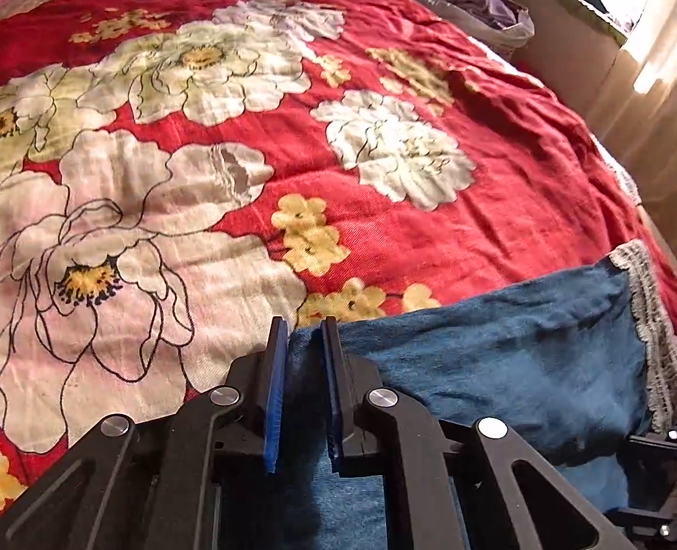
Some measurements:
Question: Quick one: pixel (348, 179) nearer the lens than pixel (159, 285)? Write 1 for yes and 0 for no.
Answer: 0

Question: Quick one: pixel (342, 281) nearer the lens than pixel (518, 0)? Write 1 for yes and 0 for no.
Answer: 1

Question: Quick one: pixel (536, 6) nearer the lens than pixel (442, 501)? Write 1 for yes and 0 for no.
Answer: 0

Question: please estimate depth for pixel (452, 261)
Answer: 17.6 cm

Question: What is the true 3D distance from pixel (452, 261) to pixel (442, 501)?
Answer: 13.9 cm

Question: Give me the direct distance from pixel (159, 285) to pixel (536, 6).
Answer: 187.3 cm

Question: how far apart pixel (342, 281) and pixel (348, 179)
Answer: 6.2 cm

